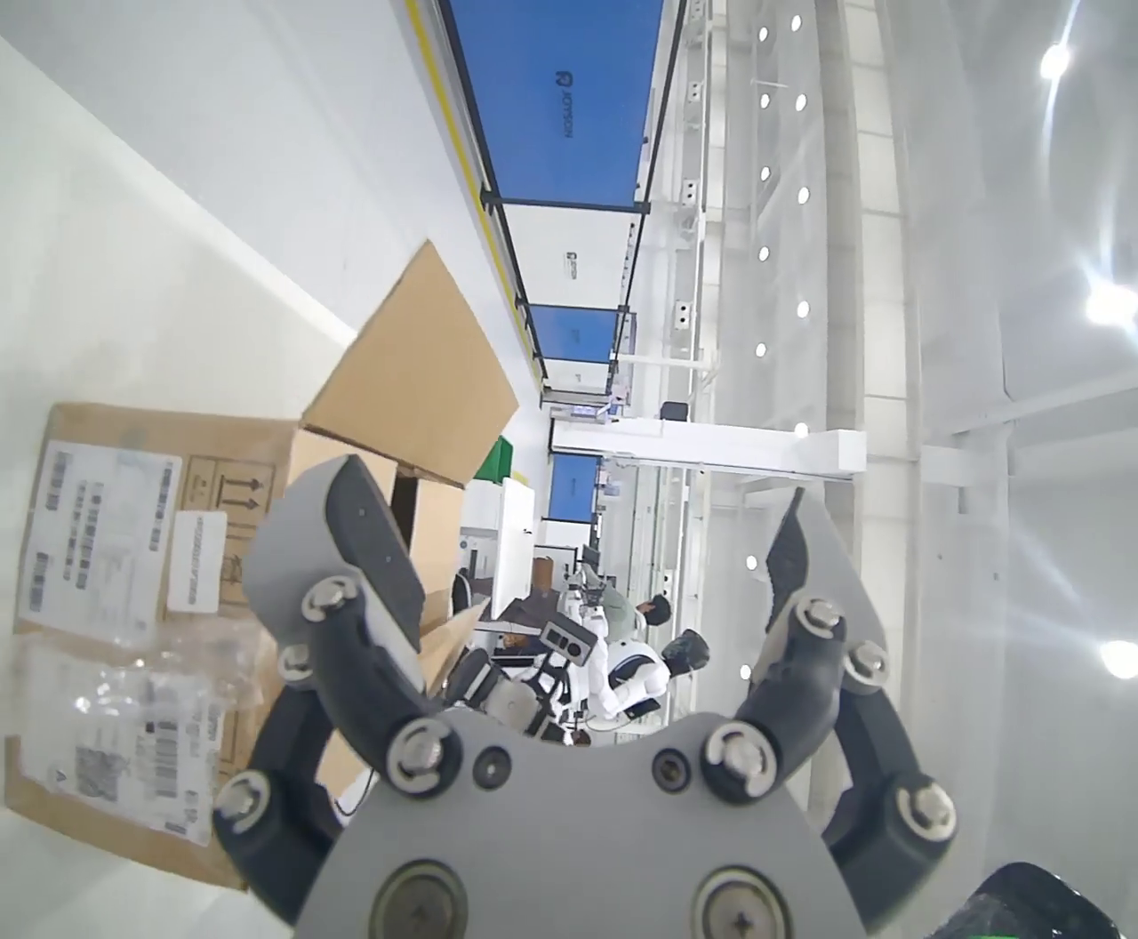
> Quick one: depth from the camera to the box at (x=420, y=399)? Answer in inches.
12.5in
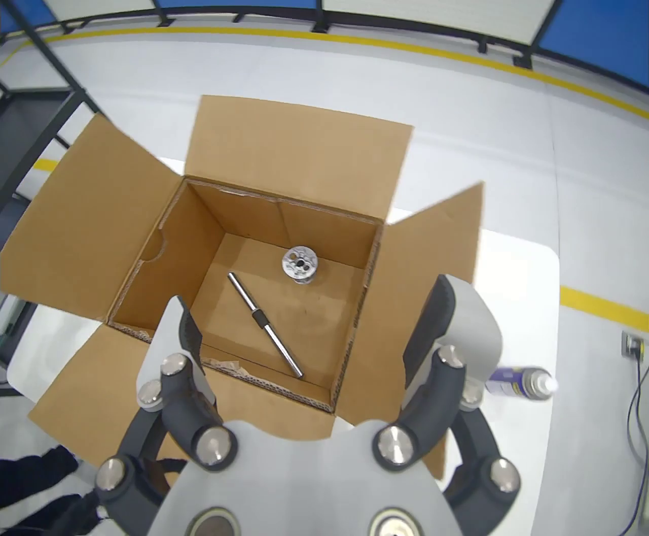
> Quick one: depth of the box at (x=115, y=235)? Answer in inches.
11.8in
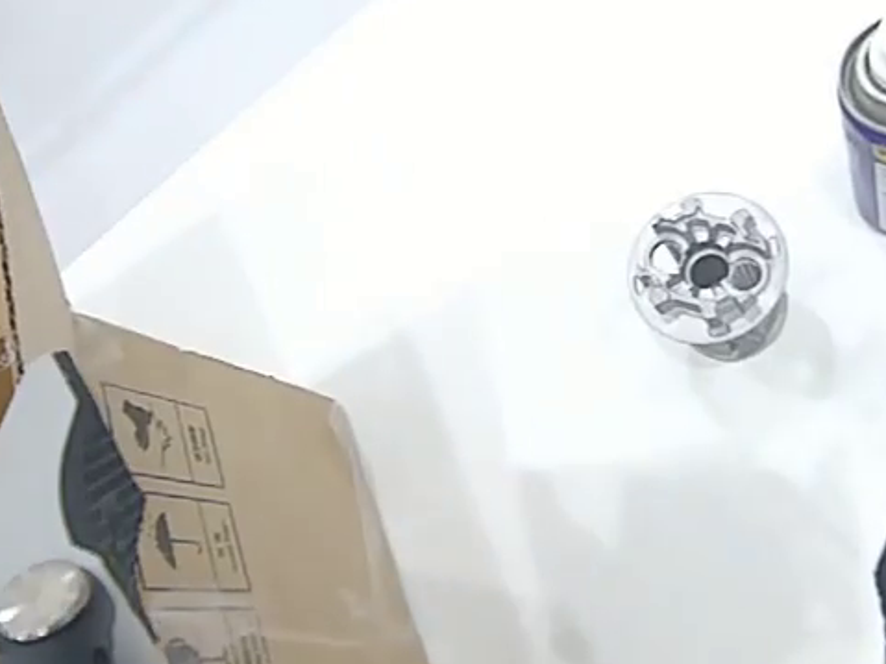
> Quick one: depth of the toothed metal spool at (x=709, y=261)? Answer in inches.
12.9in
